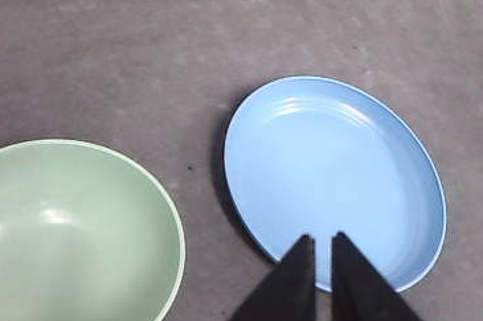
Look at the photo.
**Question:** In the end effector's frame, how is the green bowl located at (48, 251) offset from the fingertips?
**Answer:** left by 17.7 centimetres / down by 14.9 centimetres / forward by 22.2 centimetres

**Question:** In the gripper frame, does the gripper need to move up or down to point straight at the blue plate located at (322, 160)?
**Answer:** down

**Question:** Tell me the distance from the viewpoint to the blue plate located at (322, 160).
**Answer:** roughly 51.5 centimetres

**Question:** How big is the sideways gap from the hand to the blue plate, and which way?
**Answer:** left by 0.3 centimetres

